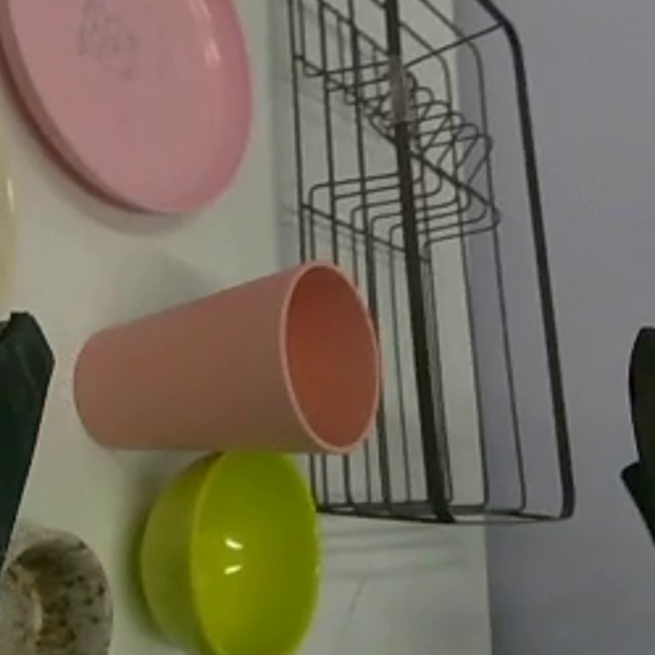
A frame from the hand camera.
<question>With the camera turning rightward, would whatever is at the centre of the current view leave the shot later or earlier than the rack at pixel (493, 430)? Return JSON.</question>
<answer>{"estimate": "earlier"}</answer>
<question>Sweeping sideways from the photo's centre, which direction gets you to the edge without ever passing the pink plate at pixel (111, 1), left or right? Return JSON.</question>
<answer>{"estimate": "right"}</answer>
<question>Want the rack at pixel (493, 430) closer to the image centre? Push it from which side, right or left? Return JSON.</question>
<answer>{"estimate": "right"}</answer>
